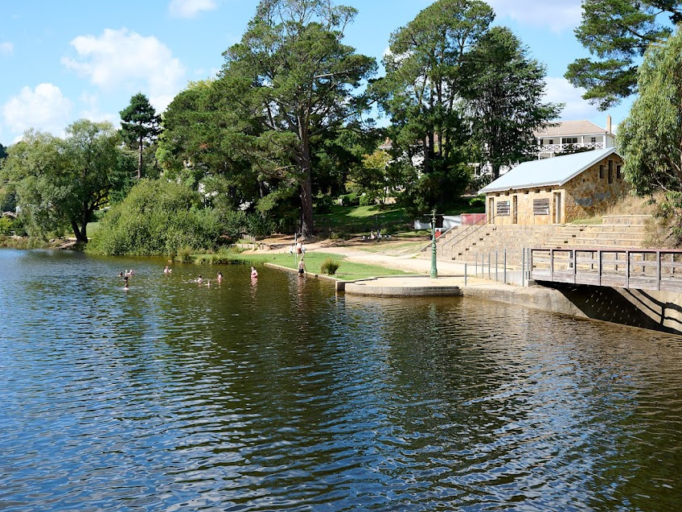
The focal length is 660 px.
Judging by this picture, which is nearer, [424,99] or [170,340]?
[170,340]

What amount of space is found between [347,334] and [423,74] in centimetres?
4861

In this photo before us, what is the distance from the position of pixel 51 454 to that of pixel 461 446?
7.88m

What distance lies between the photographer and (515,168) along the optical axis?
56108mm

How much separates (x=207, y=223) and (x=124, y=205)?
9982mm

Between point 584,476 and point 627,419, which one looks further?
point 627,419

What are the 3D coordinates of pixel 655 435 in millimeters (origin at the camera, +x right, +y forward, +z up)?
(6501, 13663, -3720)

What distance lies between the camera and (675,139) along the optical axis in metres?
32.2

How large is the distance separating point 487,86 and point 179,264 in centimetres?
3980

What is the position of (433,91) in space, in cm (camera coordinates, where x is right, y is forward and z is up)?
(959, 6833, 1715)

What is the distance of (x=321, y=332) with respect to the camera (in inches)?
959

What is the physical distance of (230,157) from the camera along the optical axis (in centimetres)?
7169

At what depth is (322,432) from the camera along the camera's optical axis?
1368cm

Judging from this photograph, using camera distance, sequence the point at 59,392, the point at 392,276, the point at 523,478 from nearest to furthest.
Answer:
the point at 523,478
the point at 59,392
the point at 392,276

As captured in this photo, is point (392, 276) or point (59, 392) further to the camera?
point (392, 276)

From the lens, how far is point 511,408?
15430mm

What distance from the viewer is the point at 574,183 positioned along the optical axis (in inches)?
1846

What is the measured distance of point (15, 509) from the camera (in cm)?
1020

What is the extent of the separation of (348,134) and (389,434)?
57.9m

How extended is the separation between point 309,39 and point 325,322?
4435cm

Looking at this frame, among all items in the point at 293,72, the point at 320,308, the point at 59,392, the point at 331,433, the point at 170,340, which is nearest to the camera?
the point at 331,433

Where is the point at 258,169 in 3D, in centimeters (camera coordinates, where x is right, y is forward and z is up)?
(-857, 6799, 899)

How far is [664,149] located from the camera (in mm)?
32383
